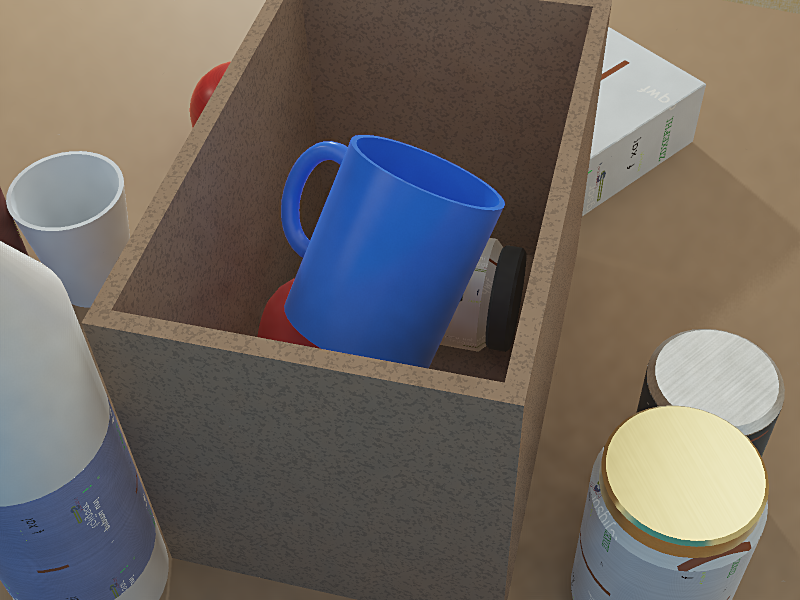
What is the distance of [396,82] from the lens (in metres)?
0.715

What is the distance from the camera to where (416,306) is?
534mm

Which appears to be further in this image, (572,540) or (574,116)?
(572,540)

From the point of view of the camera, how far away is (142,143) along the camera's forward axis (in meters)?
0.903

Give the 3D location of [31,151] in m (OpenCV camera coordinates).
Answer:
(-0.304, -0.123, 0.901)

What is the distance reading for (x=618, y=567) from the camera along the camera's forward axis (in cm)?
54.2

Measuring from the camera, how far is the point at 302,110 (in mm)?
724

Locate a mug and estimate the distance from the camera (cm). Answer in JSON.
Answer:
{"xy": [385, 248], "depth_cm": 52.1}

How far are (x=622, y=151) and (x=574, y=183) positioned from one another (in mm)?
268

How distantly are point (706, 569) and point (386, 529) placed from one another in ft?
0.521

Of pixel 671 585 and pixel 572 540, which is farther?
pixel 572 540

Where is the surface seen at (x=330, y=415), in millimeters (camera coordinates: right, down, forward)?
(-31, 52, 494)

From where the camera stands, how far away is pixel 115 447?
54.1 centimetres

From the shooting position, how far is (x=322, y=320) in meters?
0.541

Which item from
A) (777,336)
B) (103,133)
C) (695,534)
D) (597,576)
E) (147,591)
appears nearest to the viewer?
(695,534)

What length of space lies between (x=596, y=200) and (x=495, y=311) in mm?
185

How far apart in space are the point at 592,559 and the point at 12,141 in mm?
607

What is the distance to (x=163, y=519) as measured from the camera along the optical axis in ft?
2.025
